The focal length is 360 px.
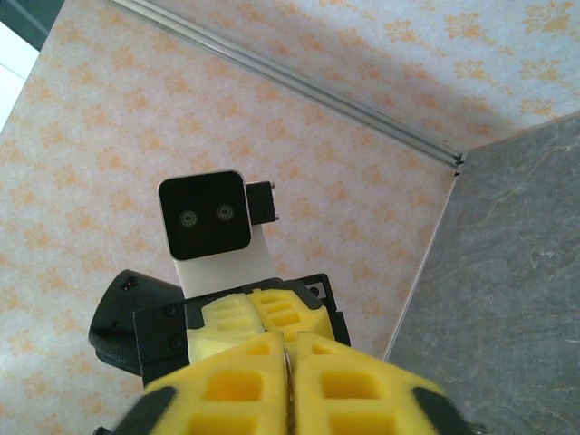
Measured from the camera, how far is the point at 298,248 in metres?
0.81

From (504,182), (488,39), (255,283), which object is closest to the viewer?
(255,283)

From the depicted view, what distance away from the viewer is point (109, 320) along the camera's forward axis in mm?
227

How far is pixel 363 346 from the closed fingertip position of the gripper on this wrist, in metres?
0.80

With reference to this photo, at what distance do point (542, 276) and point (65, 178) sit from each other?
878 millimetres

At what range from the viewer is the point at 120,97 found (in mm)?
767

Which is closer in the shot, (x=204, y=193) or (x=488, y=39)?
(x=204, y=193)

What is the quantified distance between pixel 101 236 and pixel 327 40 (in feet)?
2.00

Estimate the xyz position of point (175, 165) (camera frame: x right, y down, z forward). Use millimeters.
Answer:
(-261, -108, 780)

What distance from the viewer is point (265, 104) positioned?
2.642ft

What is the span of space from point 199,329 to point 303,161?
713mm

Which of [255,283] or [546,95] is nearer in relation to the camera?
[255,283]

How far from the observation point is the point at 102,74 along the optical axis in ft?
2.50

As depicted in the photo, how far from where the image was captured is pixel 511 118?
0.61 m

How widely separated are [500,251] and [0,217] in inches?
37.66

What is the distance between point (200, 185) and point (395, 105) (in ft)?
2.18

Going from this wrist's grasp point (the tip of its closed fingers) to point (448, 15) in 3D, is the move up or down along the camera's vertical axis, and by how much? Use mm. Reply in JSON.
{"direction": "up", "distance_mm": 295}

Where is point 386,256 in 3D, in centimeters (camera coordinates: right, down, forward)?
(21.9, 9.8, 83.7)

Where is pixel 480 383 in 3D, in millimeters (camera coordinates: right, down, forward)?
(256, 231, 480)

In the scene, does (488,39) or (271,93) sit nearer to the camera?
(488,39)

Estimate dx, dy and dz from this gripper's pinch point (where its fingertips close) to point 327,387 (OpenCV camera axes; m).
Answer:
(0.006, 0.000, -0.022)

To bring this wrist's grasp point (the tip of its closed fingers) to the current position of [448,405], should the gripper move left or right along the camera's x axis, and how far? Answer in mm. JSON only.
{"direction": "right", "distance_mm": 26}

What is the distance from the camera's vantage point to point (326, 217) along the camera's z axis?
0.82 m

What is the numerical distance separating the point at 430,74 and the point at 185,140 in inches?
20.22

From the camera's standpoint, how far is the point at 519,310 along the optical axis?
46.9 cm

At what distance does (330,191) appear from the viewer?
823 mm

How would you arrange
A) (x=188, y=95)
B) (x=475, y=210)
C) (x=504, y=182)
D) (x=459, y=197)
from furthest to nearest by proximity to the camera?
(x=188, y=95) → (x=459, y=197) → (x=475, y=210) → (x=504, y=182)
